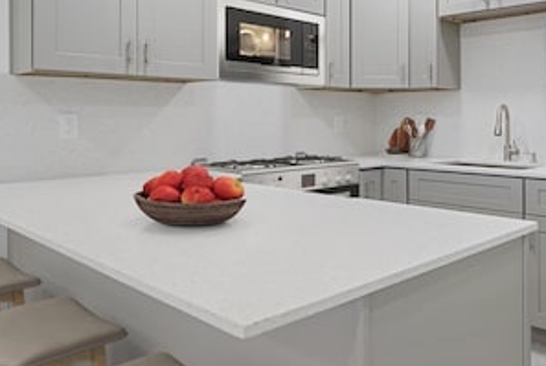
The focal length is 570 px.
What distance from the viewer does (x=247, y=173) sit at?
309 centimetres

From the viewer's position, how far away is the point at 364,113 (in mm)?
4435

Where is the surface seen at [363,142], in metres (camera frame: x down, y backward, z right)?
(-0.32, -4.41, 0.71)

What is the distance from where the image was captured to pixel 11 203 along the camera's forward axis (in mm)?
2172

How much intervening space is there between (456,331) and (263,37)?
7.94 ft

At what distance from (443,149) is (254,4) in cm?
175

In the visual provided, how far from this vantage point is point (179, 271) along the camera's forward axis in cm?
117

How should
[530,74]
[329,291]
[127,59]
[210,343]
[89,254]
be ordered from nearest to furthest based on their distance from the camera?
[329,291] → [89,254] → [210,343] → [127,59] → [530,74]

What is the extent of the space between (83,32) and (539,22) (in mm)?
2612

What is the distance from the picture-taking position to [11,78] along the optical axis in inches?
111

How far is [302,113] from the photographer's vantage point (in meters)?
4.05

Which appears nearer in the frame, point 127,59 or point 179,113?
point 127,59

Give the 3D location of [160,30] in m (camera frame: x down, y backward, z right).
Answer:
(-0.76, -2.91, -0.54)

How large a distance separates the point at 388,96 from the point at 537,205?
5.92ft

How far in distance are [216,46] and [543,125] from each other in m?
2.07

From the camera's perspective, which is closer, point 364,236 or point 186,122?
point 364,236

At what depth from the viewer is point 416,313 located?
3.87ft

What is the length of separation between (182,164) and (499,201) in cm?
182

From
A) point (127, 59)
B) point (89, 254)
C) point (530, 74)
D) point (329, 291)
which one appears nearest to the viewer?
point (329, 291)

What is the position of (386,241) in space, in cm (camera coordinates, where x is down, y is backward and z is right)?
(14, -132, 27)

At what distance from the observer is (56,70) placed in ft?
8.77

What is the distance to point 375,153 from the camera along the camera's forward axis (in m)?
4.49

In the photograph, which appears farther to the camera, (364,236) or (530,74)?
(530,74)
